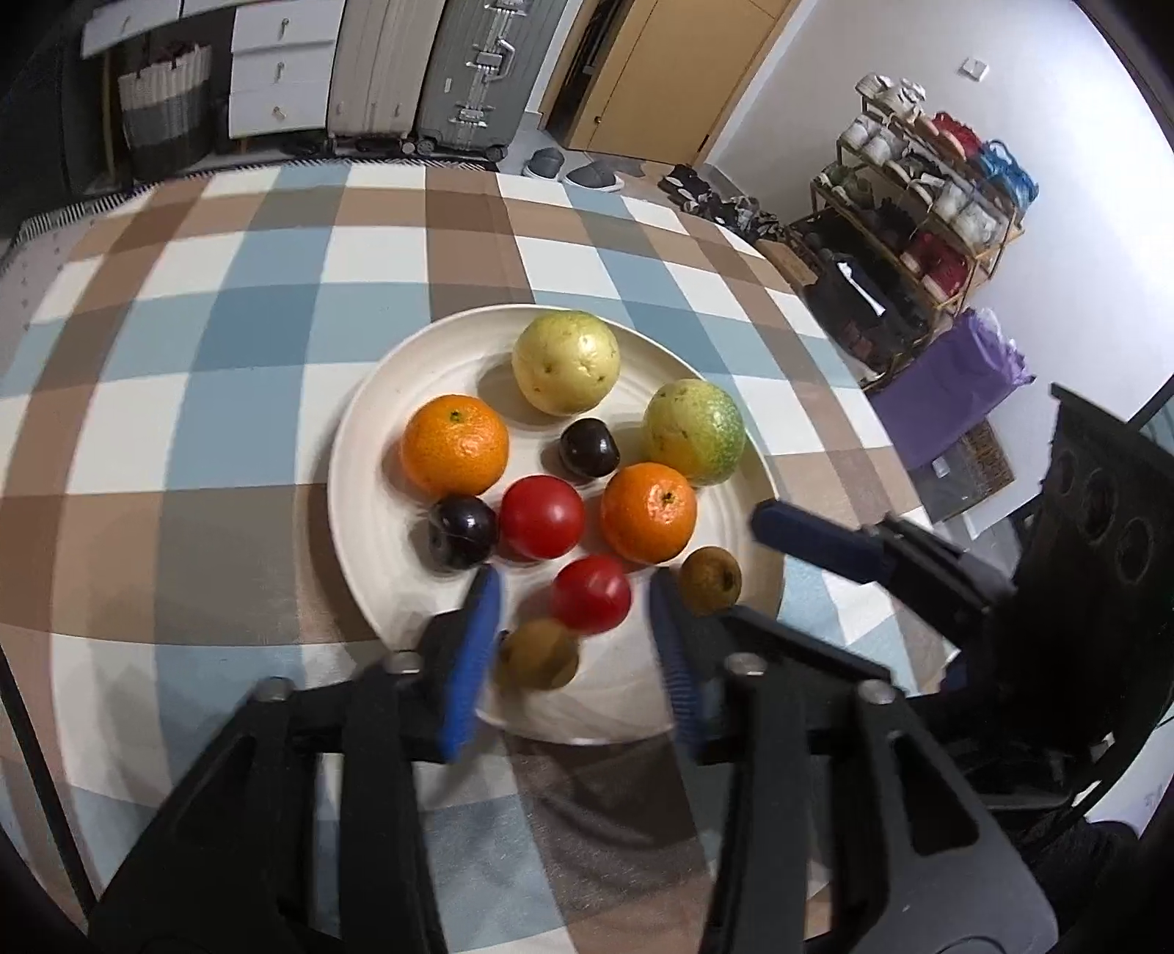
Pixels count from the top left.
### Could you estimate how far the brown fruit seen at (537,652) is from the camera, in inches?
5.1 in

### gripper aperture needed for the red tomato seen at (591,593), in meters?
0.030 m

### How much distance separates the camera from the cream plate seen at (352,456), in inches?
5.9 in

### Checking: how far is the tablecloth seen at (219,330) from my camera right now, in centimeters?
17.7 cm

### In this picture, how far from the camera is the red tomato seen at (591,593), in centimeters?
14.4 cm

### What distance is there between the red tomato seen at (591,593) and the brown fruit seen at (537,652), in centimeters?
2.7 cm

